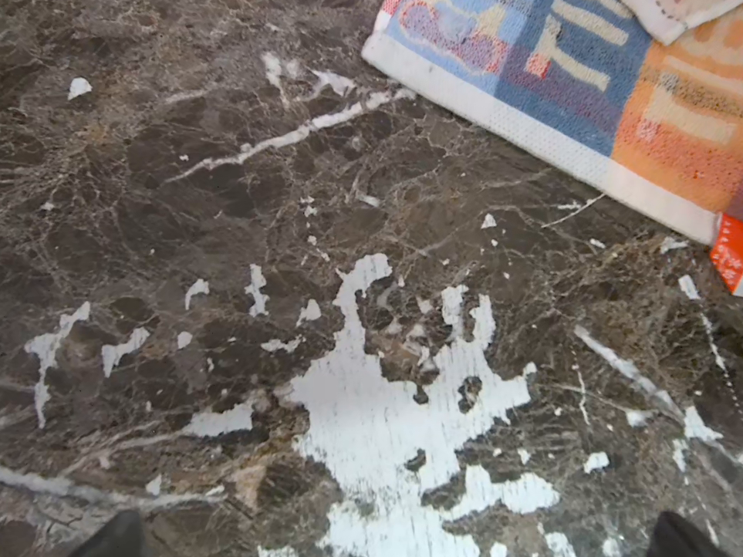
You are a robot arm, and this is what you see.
Should a centred tool travel away from or towards the left side of the frame to grab the towel @ (677, 58)?
A. away from B. towards
=> A.
Suppose you trimmed away the right half of the picture. Would most of the towel @ (677, 58) remain?
A. yes B. no
=> B.
